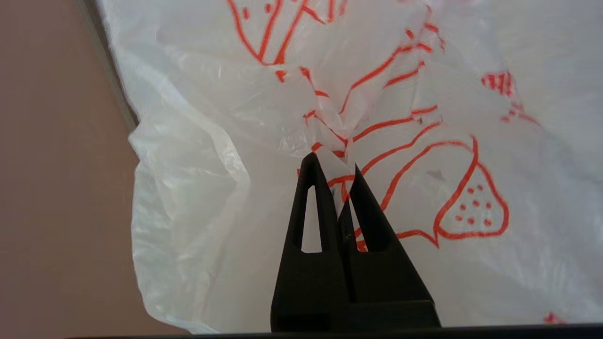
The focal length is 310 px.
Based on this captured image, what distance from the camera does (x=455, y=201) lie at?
20.0 cm

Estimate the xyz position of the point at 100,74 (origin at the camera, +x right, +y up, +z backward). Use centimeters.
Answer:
(-24.0, 11.8, -36.1)

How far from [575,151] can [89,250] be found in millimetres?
454

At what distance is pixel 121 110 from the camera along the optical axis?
38.1cm

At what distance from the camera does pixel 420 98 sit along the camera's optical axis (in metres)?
0.192

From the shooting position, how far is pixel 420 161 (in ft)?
0.651

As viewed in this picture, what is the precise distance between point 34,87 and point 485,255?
1.409ft

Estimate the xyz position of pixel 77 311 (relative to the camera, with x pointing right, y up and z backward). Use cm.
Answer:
(-24.6, -15.2, -33.1)

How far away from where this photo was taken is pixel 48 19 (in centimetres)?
31.8

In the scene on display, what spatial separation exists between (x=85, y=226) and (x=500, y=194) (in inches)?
15.88

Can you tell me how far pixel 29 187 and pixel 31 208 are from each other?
0.021 m

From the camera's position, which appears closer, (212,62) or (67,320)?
(212,62)

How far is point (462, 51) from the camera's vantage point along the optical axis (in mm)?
191

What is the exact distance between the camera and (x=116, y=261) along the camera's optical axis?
0.369 meters

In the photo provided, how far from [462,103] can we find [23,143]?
387 millimetres

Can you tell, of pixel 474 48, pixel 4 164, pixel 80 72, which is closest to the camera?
pixel 474 48

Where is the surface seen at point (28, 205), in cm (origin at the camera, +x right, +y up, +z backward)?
(-26.8, -3.1, -29.6)

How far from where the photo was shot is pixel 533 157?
0.649 ft

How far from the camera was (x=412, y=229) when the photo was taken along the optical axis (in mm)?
203

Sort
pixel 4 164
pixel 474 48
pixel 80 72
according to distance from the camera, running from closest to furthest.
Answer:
1. pixel 474 48
2. pixel 4 164
3. pixel 80 72

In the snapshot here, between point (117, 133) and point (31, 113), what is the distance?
8.7cm

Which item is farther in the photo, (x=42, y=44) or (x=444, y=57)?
(x=42, y=44)
